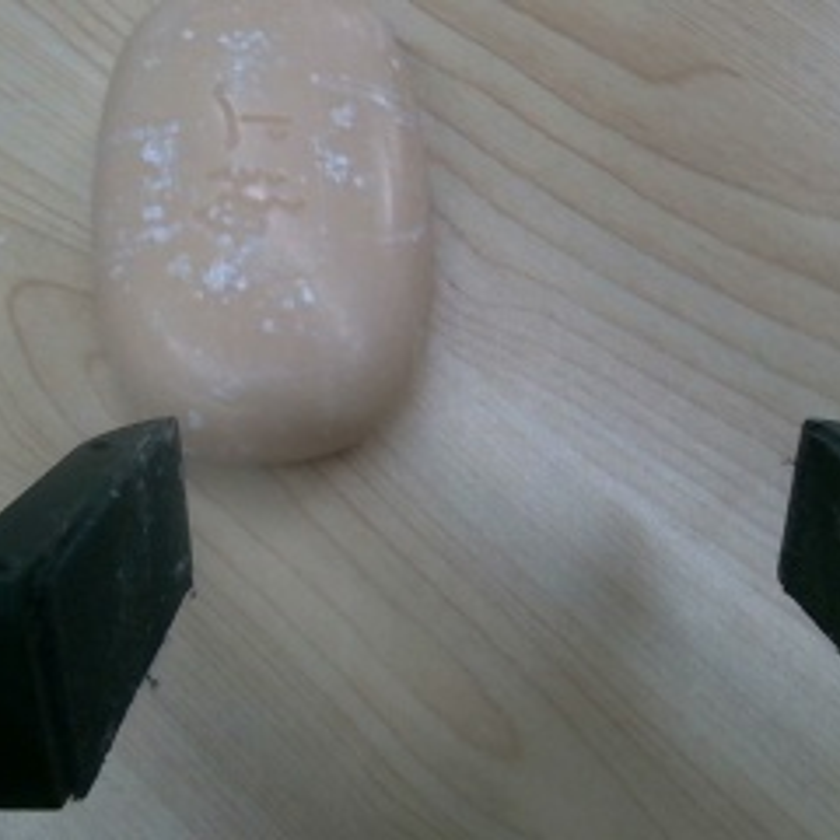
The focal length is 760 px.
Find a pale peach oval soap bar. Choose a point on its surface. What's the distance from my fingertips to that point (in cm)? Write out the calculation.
Where the fingertips would meet: at (485, 463), depth ≈ 11.2 cm
Pale peach oval soap bar: at (260, 197), depth ≈ 12.1 cm
Ahead = object depth - fingertip depth = 12.1 - 11.2 = 0.9 cm
Right of the fingertips ≈ -3.5 cm
Down from the fingertips ≈ -4.2 cm
Total distance = sqrt(ahead^2 + right^2 + down^2) = sqrt(0.9^2 + (-3.5)^2 + (-4.2)^2) = 5.5 cm
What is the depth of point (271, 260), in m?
0.118
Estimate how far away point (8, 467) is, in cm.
13.8
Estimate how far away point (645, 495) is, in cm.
13.7
